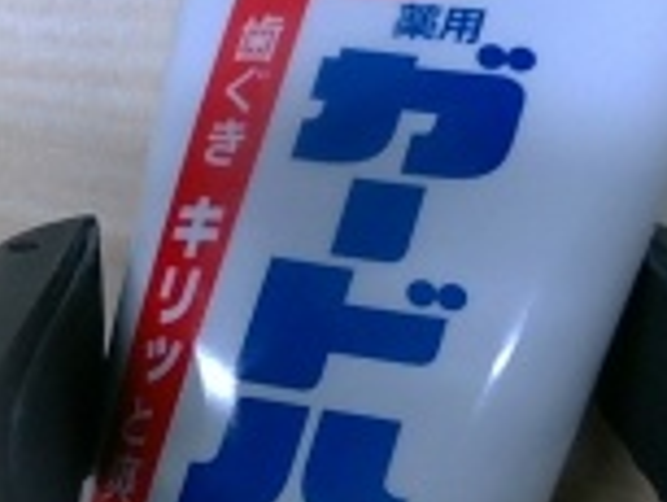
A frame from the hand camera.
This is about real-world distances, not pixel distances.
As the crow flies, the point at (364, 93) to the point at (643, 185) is 0.9 inches.
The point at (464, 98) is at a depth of 3.0 inches.
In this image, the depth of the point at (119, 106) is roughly 4.5 inches.
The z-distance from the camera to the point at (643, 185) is 3.1 inches.
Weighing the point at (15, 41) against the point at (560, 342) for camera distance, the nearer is the point at (560, 342).
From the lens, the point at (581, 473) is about 4.4 inches away.
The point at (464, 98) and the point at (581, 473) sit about 2.2 inches from each other.
